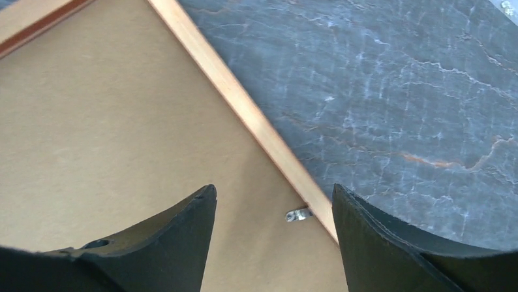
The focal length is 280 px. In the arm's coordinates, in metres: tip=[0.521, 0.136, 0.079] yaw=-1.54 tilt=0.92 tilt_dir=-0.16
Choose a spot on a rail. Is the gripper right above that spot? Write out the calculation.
Rail: pixel (233, 97)
Where the gripper would land: (252, 181)
Error right in the image ~ -0.016 m
Error up in the image ~ 0.060 m
Image right, in the arm's axes = (cos(yaw), sin(yaw)) = (cos(-1.54), sin(-1.54)) = (0.031, -1.000)
Image up, in the arm's axes = (-sin(yaw), cos(yaw)) = (1.000, 0.031)
Move = error right * image right + error up * image up = -0.016 * (0.031, -1.000) + 0.060 * (1.000, 0.031) = (0.060, 0.018) m
Goal = tip + move = (0.521, 0.136) + (0.060, 0.018) = (0.581, 0.154) m
Length of the move = sqrt(0.060**2 + 0.018**2) = 0.063 m
Lined up (within 0.02 m)? 0.063 >= 0.02, so no
